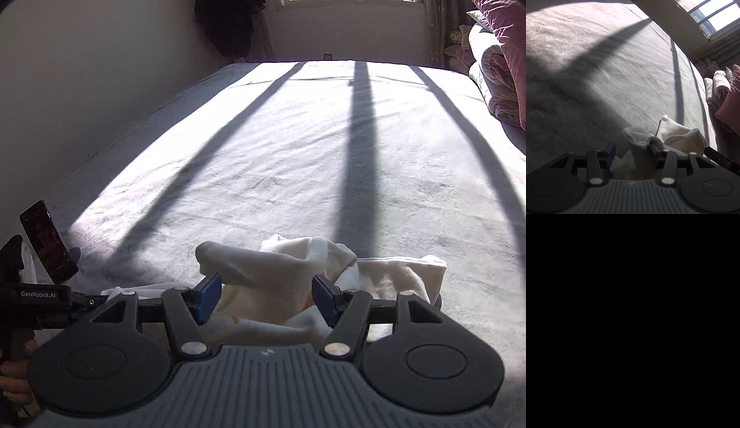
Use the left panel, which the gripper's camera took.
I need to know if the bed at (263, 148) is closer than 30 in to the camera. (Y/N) Y
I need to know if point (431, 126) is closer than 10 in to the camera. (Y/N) N
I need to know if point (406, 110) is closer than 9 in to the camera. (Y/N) N
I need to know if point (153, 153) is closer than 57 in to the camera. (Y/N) Y
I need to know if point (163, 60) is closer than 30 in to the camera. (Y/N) N
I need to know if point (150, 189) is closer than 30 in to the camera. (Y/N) Y
